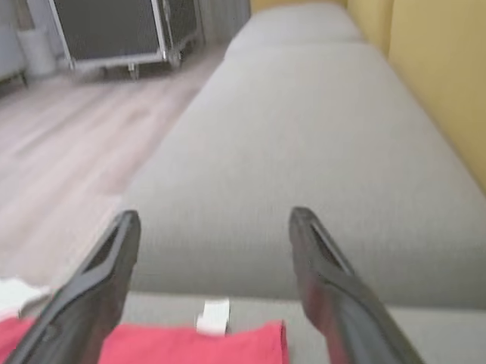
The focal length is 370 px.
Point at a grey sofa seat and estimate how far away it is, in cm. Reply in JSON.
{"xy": [304, 130], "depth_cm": 67.6}
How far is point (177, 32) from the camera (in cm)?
264.9
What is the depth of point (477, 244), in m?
0.44
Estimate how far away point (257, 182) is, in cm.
55.3
